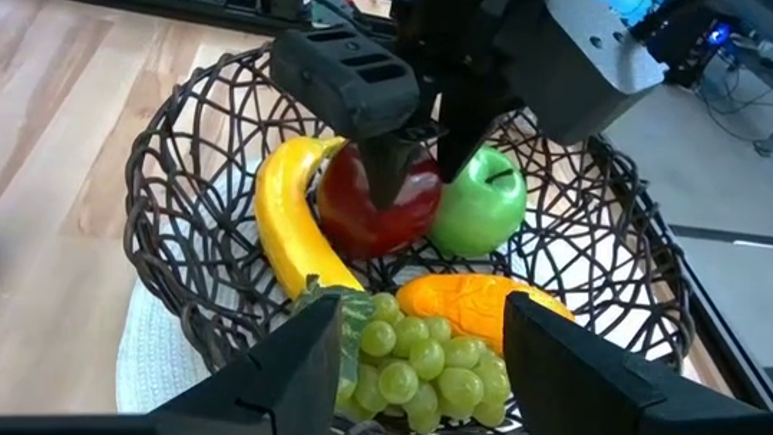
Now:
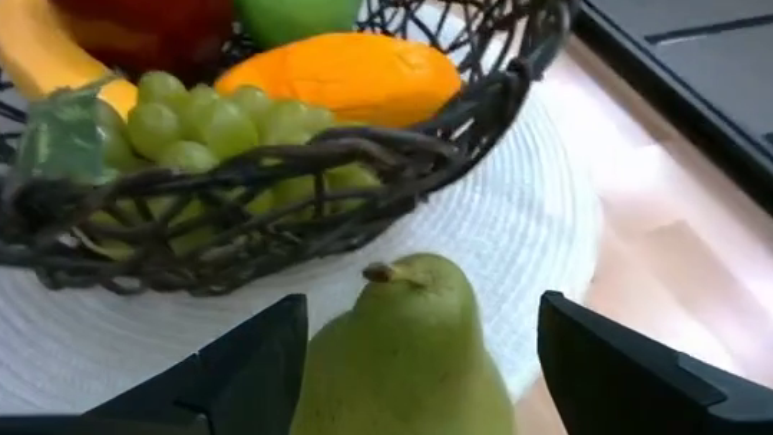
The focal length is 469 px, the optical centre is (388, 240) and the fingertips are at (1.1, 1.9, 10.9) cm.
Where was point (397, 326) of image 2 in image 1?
out of view
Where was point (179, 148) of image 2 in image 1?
[399, 371]
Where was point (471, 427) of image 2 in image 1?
out of view
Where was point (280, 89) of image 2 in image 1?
[451, 311]
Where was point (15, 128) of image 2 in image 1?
[243, 254]
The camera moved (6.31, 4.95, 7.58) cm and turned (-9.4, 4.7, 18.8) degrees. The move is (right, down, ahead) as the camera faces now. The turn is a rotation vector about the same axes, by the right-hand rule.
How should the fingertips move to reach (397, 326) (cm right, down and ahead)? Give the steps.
Same point in image 1: out of view, so can't triangulate
Depth by eye: about 11.0 cm
Right of the camera = (x - centre x) * depth / focal length = (397 - 388) * 11.0 / 469 = 0.2 cm
Down from the camera = (y - centre y) * depth / focal length = (326 - 240) * 11.0 / 469 = 2.0 cm
Offset = (right, down, depth) - fingertips = (0.2, 2.0, 11.0) - (1.1, 1.9, 10.9) = (-0.9, 0.1, 0.1) cm
Between the fingers? yes
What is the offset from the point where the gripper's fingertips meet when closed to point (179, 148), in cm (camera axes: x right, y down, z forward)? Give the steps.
Same point in image 1: (399, 371)
Lens distortion: small
Without the rotation = (399, 371) rotated by (9.4, -4.7, -18.8) degrees = (389, 288)
Shift in x = 389 - 179 = 210 px
Pixels from centre = 389 - 388 = 1 px
Depth = (focal length * move right - pixels from centre * move ahead) / shift = (469 * 6.31 - 1 * 7.58) / 210 = (2959.39 - 7.58) / 210 = 2951.81 / 210 = 14.1 cm
Right of the camera = (x - centre x) * depth / focal length = (179 - 388) * 14.1 / 469 = -6.3 cm
Down from the camera = (y - centre y) * depth / focal length = (148 - 240) * 14.1 / 469 = -2.8 cm
Offset = (right, down, depth) - fingertips = (-6.3, -2.8, 14.1) - (1.1, 1.9, 10.9) = (-7.4, -4.7, 3.2) cm
Between the fingers? no
